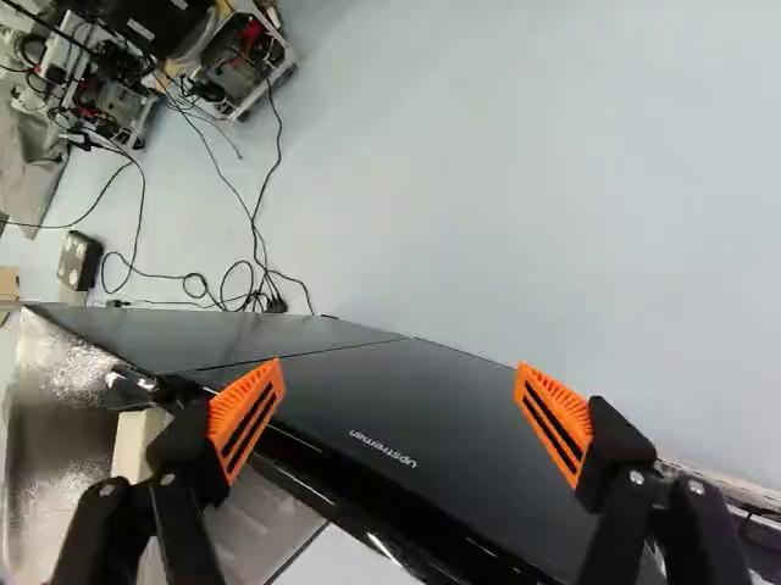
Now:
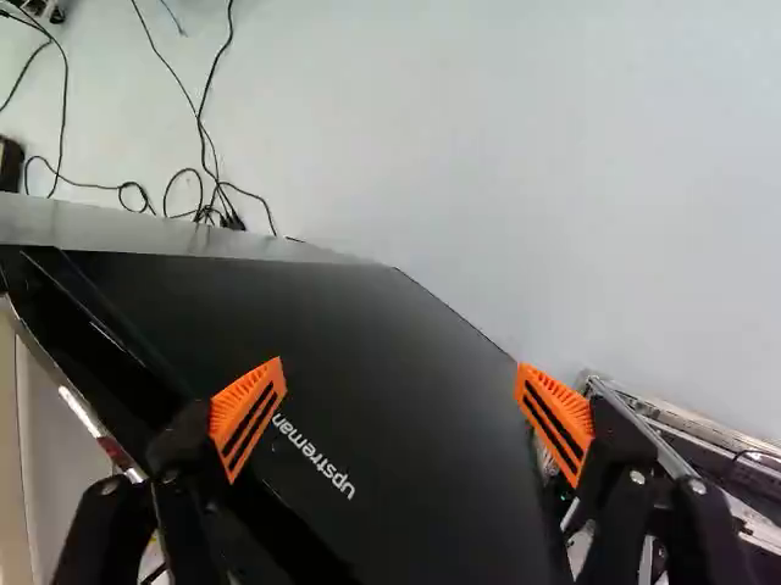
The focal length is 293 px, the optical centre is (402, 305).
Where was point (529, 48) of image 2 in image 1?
[516, 155]
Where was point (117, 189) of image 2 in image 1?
[182, 278]
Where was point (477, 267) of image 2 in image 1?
[492, 335]
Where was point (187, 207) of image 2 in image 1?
[239, 292]
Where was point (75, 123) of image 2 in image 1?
[149, 226]
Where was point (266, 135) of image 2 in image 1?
[306, 233]
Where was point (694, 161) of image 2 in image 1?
[676, 234]
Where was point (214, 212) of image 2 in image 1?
[262, 295]
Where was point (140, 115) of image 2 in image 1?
[205, 220]
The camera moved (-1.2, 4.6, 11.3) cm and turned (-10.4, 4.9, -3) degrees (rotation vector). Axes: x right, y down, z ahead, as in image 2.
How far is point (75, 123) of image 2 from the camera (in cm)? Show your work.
In image 1: (149, 226)
Lens distortion: too large to triangulate
Estimated depth ~ 132.0 cm
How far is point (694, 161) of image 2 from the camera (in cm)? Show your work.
In image 1: (676, 234)
Lens distortion: too large to triangulate
Estimated depth ~ 66.9 cm
